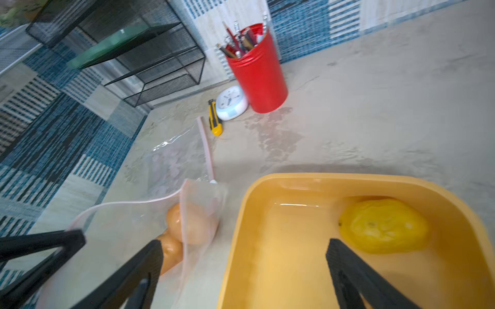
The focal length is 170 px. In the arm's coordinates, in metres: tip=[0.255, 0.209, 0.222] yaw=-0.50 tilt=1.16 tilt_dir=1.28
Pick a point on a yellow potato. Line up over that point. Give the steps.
Yellow potato: pixel (383, 226)
Where the gripper would land: (307, 279)
Gap right in the image ≈ 0.101 m
Gap up in the image ≈ 0.044 m
Image right, in the arm's axes = (cos(yaw), sin(yaw)) = (cos(-0.50), sin(-0.50)) = (0.878, -0.479)
Image up, in the arm's axes = (-sin(yaw), cos(yaw)) = (0.479, 0.878)
Move = gap right × image right + gap up × image up = 0.101 × (0.878, -0.479) + 0.044 × (0.479, 0.878) = (0.110, -0.010) m
New position = tip + move = (0.255, 0.209) + (0.110, -0.010) = (0.365, 0.199) m
Distance to move = √(0.110² + (-0.010)²) = 0.110 m
Already lined up (within 0.02 m)? 0.110 ≥ 0.02, so no
